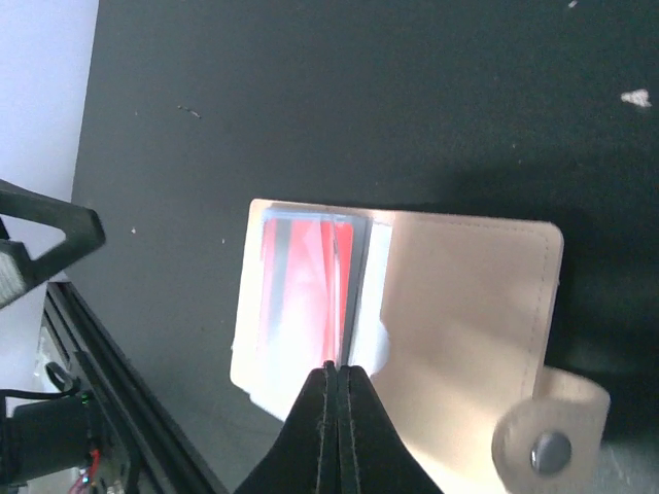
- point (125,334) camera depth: 14.5 in.
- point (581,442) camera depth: 3.8 in.
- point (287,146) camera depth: 8.4 in.
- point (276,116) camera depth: 8.8 in.
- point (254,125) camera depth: 9.3 in.
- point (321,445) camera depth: 2.4 in.
